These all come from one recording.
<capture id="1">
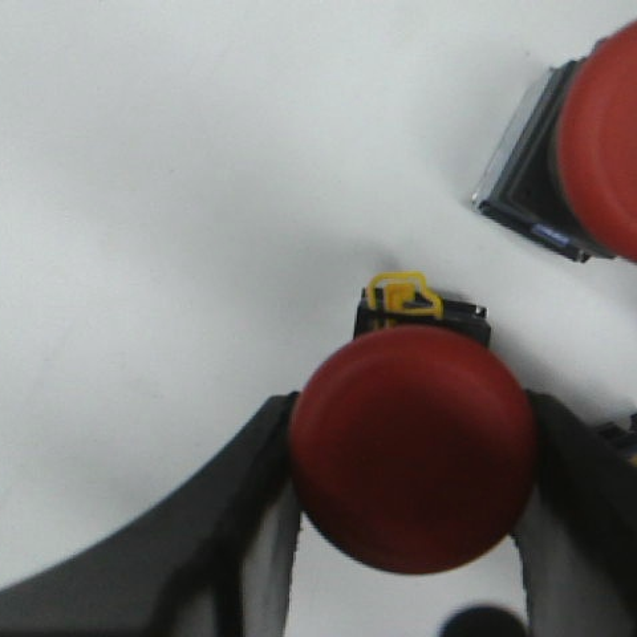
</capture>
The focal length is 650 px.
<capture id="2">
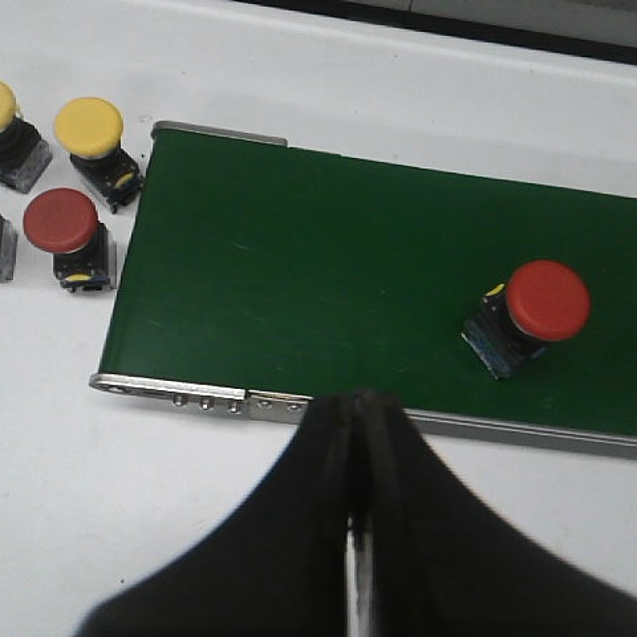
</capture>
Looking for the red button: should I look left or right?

right

